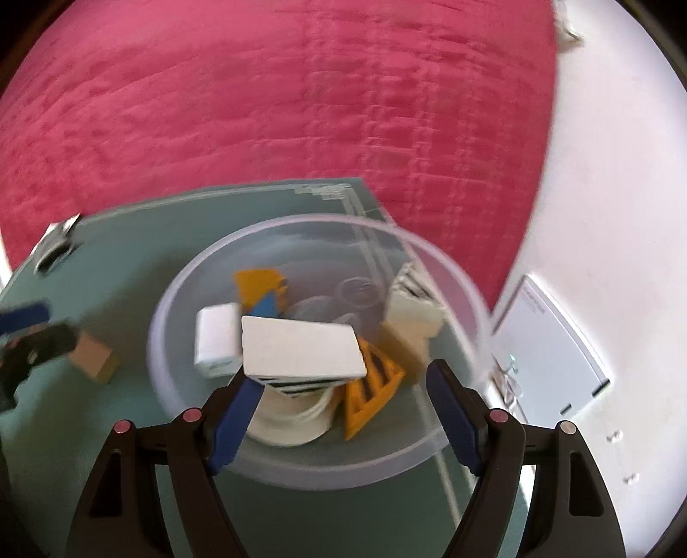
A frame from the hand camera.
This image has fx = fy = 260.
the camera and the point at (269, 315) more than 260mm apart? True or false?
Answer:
False
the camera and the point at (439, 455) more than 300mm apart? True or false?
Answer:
False
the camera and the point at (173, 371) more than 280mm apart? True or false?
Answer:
False
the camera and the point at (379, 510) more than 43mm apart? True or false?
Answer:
True
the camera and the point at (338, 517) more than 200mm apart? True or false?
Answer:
False
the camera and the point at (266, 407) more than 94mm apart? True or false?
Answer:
True
